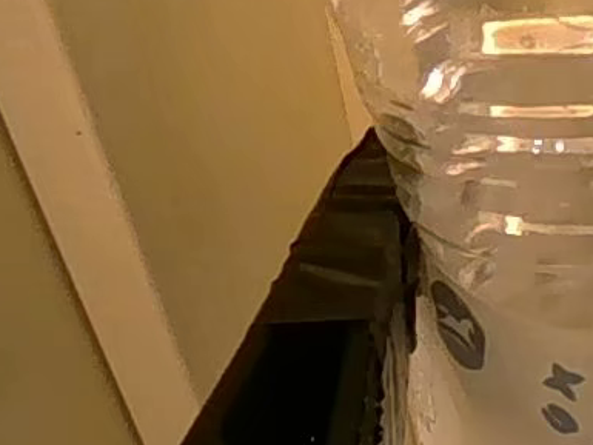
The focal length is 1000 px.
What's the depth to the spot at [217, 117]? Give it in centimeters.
14.2 centimeters
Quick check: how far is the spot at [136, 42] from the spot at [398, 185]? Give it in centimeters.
3.8 centimeters
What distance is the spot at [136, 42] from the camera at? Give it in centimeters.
12.5 centimeters
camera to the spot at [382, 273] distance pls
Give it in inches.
3.9 inches
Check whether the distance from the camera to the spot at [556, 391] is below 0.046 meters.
no
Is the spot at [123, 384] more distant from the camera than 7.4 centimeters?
yes
